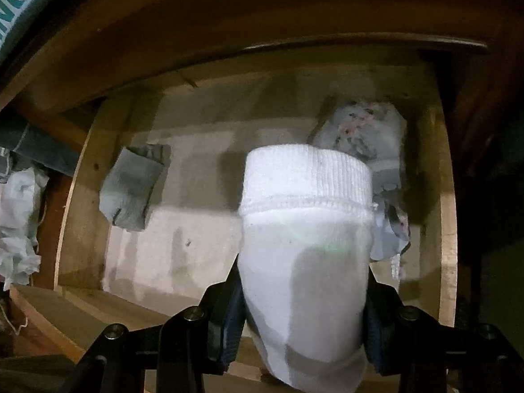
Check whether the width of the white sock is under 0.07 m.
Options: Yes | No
Yes
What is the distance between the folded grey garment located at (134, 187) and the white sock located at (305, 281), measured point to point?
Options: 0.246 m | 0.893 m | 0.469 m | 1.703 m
0.246 m
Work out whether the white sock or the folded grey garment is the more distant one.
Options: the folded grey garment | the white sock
the folded grey garment
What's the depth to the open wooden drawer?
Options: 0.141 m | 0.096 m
0.141 m
